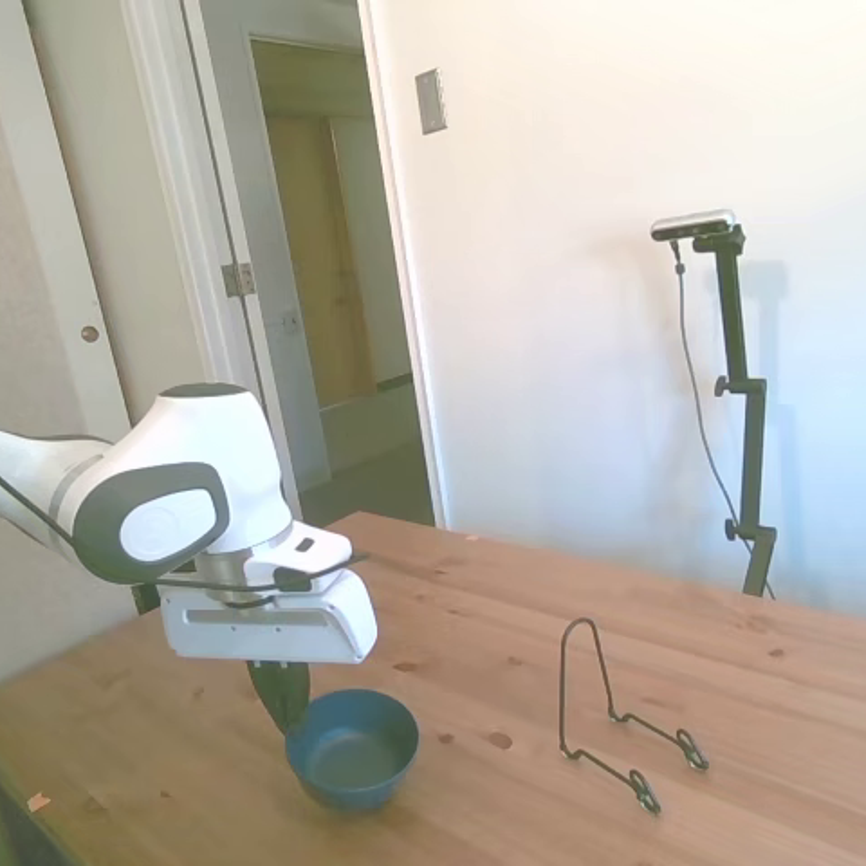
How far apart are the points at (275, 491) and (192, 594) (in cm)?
13.2
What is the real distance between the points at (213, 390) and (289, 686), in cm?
28.5
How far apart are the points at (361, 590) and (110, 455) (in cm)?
23.2
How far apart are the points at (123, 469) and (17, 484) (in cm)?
11.7
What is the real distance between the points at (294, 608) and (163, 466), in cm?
17.7
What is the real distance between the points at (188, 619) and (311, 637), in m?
0.123
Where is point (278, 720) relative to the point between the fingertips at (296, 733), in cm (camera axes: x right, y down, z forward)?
-1.4, -1.8, -1.5
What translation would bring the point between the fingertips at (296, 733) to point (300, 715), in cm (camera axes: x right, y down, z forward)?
0.8, -2.5, -1.8
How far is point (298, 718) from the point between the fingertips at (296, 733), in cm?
3.2
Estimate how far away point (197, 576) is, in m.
0.644
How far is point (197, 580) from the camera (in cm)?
64.2
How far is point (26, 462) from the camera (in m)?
0.556
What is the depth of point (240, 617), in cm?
63.2
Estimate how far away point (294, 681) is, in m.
0.647
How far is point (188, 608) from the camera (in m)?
0.644
